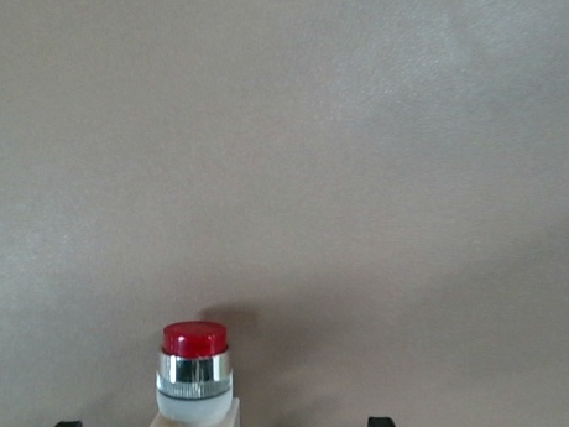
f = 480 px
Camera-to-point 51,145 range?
Approximately 0.183 meters.
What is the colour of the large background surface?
Greyish beige
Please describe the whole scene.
A red-topped push button with a metallic ring and a white lower part stands near the bottom of the view, to the left of centre. The rest of the scene is a plain, slightly glossy greyish-beige surface with soft shadows. Two small dark tips, apparently those of a gripper, are just visible at the bottom edge.
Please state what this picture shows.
The picture shows a red push button with a shiny metallic collar and a white base, set against a plain greyish-beige surface.
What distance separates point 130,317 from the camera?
Depth: 0.186 meters.
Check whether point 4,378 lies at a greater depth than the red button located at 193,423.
Yes
